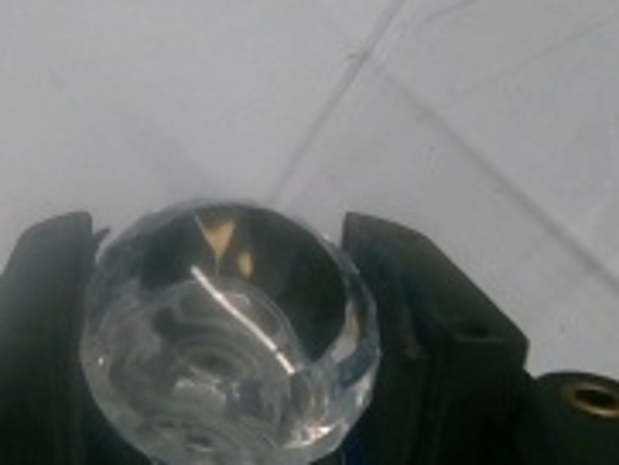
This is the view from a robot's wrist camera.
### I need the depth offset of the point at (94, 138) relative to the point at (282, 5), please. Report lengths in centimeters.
roughly -4.9 centimetres

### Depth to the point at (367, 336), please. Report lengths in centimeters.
roughly 8.9 centimetres

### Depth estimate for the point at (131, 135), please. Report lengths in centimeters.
roughly 19.7 centimetres

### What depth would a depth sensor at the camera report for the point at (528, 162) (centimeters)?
roughly 22.3 centimetres

